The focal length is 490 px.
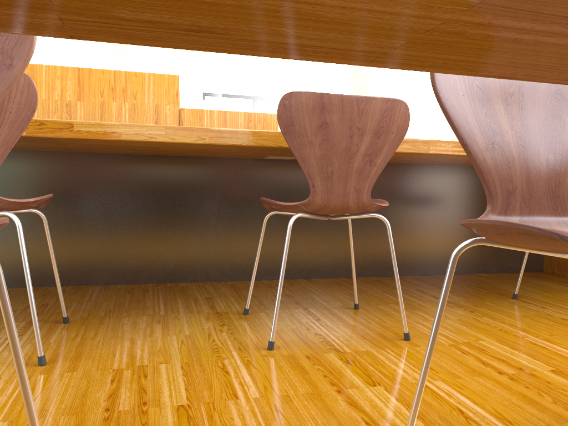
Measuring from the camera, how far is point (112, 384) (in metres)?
1.08

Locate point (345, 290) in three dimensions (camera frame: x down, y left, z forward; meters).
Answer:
(0.33, -0.26, 2.08)

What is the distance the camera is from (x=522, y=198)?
0.83 m

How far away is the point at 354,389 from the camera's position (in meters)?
1.07

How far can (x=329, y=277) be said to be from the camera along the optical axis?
235 cm

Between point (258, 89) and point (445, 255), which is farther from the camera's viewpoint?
point (258, 89)

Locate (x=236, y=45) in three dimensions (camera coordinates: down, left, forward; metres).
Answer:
(-0.14, 0.04, 0.40)

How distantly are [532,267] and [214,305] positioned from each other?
1822mm

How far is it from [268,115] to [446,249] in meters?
1.13

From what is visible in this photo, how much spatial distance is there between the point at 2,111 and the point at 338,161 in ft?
2.73

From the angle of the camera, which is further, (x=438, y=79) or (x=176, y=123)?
(x=176, y=123)

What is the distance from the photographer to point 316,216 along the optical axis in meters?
1.43

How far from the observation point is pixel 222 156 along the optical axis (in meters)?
2.07

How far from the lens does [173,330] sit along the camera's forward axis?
147 cm

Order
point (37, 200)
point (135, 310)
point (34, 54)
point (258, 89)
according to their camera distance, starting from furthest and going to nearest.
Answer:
point (258, 89), point (34, 54), point (135, 310), point (37, 200)

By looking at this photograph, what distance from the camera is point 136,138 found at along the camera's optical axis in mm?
1393

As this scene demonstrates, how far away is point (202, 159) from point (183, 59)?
5004 mm

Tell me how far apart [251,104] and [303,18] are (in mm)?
6813

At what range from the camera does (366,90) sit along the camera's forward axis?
8.98 ft

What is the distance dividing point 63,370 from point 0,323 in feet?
1.65

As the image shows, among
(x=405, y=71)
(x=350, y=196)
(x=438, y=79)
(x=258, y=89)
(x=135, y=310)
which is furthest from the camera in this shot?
(x=258, y=89)

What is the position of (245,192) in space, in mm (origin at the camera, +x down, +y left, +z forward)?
(-91, 174, 2221)

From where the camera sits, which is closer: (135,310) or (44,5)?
(44,5)
